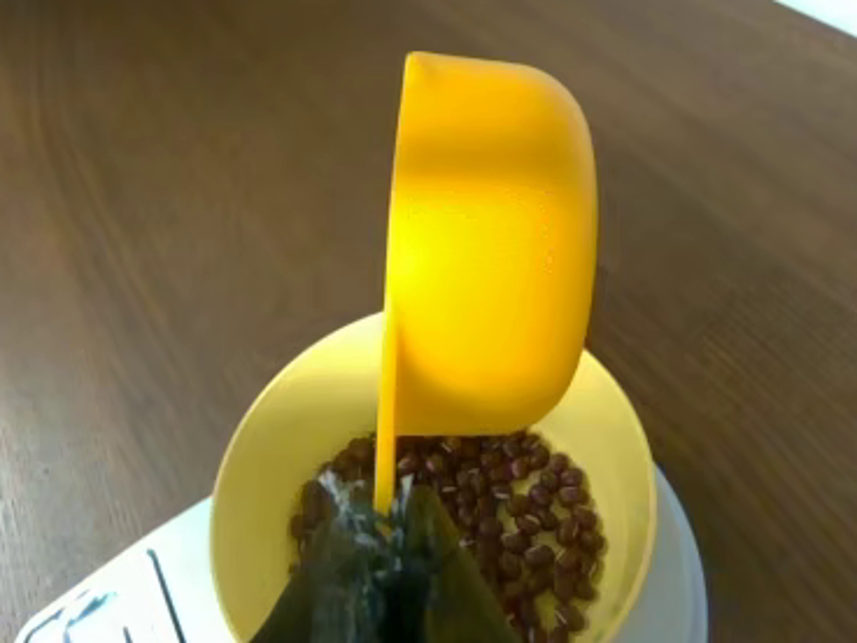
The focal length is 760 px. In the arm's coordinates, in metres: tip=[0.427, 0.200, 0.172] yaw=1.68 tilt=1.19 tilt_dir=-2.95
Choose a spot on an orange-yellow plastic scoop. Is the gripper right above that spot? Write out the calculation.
Orange-yellow plastic scoop: at (490, 266)
Going straight down, the gripper lands: below the picture
Gap right in the picture ≈ 0.015 m
Gap up in the picture ≈ 0.028 m
Picture right, in the arm's axes = (cos(yaw), sin(yaw)) = (cos(1.68), sin(1.68)) = (-0.109, 0.994)
Picture up, in the arm's axes = (-sin(yaw), cos(yaw)) = (-0.994, -0.109)
Move = gap right · picture right + gap up · picture up = 0.015 · (-0.109, 0.994) + 0.028 · (-0.994, -0.109) = (-0.029, 0.012) m
Target = tip + move = (0.427, 0.200) + (-0.029, 0.012) = (0.398, 0.212) m
Distance to move = √((-0.029)² + 0.012²) = 0.031 m
Lined up (within 0.02 m)? 0.031 ≥ 0.02, so no
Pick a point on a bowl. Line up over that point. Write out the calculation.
Bowl: at (308, 413)
Going straight down, the gripper lands: below the picture
Gap right in the picture ≈ -0.052 m
Gap up in the picture ≈ 0.087 m
Picture right, in the arm's axes = (cos(yaw), sin(yaw)) = (cos(1.68), sin(1.68)) = (-0.109, 0.994)
Picture up, in the arm's axes = (-sin(yaw), cos(yaw)) = (-0.994, -0.109)
Move = gap right · picture right + gap up · picture up = -0.052 · (-0.109, 0.994) + 0.087 · (-0.994, -0.109) = (-0.081, -0.061) m
Target = tip + move = (0.427, 0.200) + (-0.081, -0.061) = (0.346, 0.139) m
Distance to move = √((-0.081)² + (-0.061)²) = 0.101 m
Lined up to begin with (within 0.02 m)? 0.101 ≥ 0.02, so no
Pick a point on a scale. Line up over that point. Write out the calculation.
Scale: at (138, 616)
Going straight down, the gripper lands: below the picture
Gap right in the picture ≈ -0.124 m
Gap up in the picture ≈ 0.045 m
Picture right, in the arm's axes = (cos(yaw), sin(yaw)) = (cos(1.68), sin(1.68)) = (-0.109, 0.994)
Picture up, in the arm's axes = (-sin(yaw), cos(yaw)) = (-0.994, -0.109)
Move = gap right · picture right + gap up · picture up = -0.124 · (-0.109, 0.994) + 0.045 · (-0.994, -0.109) = (-0.031, -0.128) m
Target = tip + move = (0.427, 0.200) + (-0.031, -0.128) = (0.396, 0.072) m
Distance to move = √((-0.031)² + (-0.128)²) = 0.132 m
Lined up to begin with (within 0.02 m)? 0.132 ≥ 0.02, so no
